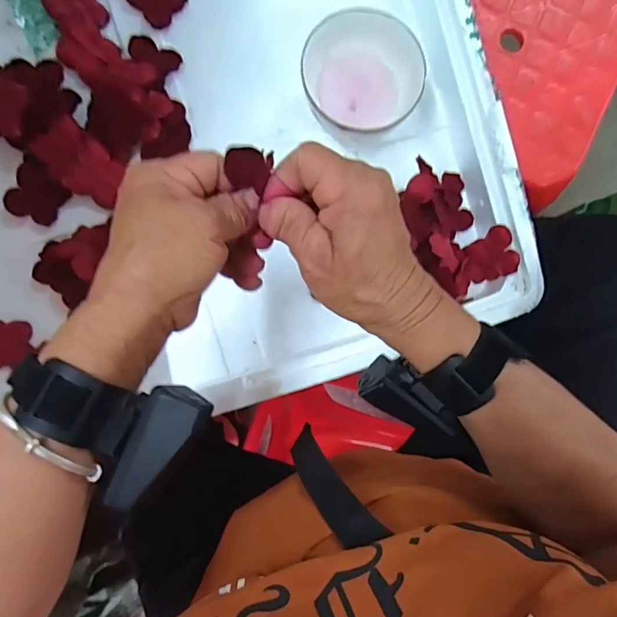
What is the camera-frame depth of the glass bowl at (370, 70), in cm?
43.5
